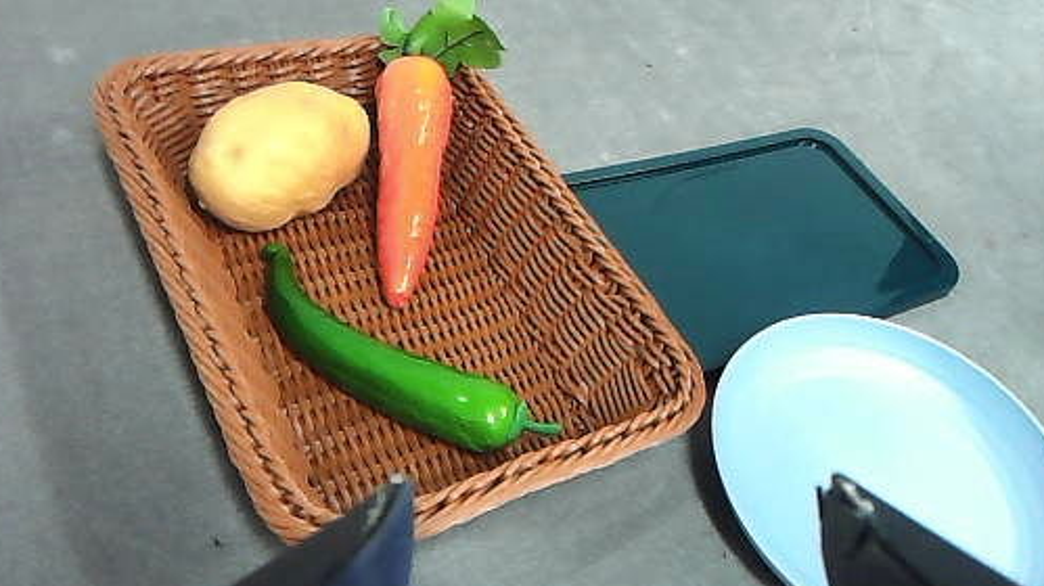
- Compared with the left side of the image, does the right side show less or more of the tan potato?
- less
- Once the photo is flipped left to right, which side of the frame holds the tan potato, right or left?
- right
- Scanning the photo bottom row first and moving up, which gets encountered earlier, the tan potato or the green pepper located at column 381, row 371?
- the green pepper
